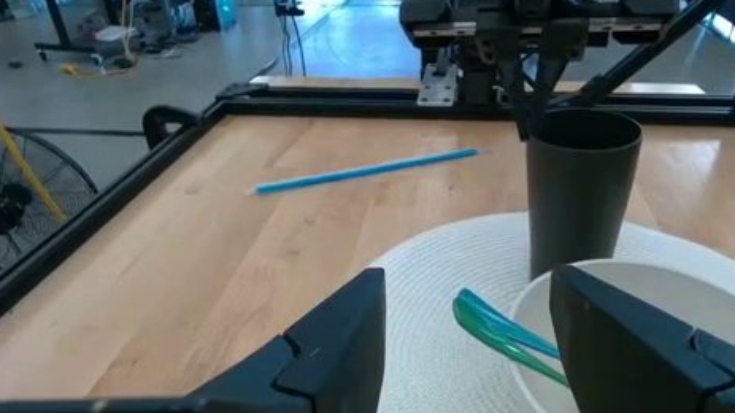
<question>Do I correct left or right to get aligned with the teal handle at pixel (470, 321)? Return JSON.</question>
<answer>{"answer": "right"}</answer>
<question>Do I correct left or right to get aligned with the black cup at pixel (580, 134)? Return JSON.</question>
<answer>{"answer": "right"}</answer>
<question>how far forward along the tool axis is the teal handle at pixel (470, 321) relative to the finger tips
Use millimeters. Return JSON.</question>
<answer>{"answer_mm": 121}</answer>
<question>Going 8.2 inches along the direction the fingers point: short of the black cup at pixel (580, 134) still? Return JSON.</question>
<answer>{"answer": true}</answer>
